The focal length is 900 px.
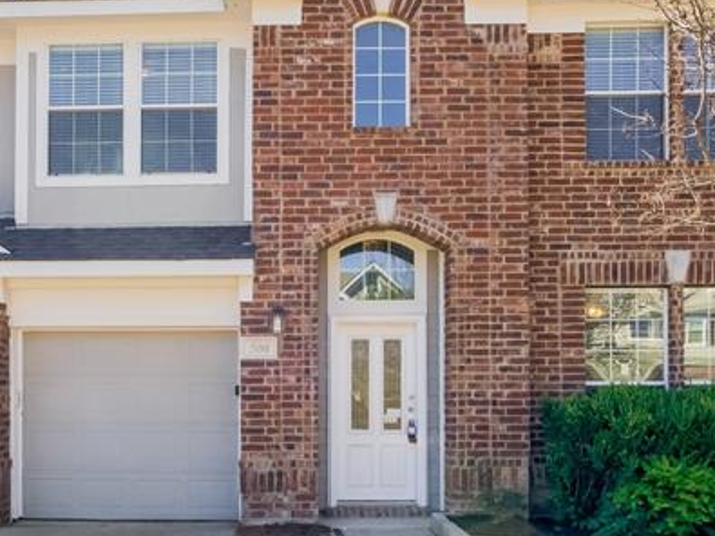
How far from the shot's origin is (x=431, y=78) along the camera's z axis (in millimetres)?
10236

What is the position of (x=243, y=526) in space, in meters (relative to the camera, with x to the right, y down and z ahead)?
(-1.25, 2.78, 9.51)

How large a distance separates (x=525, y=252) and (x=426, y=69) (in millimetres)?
2304

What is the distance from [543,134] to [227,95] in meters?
3.73

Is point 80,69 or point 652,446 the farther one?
point 80,69

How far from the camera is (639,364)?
10.8m

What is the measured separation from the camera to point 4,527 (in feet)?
31.1

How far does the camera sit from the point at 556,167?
10.7 m

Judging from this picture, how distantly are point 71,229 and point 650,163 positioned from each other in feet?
22.3

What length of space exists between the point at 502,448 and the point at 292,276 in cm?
295

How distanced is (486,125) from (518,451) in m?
3.58

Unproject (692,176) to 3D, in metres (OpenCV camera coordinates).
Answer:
(3.42, -0.94, 9.92)

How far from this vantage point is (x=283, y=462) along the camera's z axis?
9.72 m

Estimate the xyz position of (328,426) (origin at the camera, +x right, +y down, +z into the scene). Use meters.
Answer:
(-0.37, 1.81, 10.24)

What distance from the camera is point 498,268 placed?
33.2ft

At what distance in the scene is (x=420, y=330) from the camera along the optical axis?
409 inches

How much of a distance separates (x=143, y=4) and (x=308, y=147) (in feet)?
8.68

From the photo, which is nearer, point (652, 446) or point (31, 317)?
point (652, 446)

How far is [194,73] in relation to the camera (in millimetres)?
10845

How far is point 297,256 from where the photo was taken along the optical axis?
32.5ft
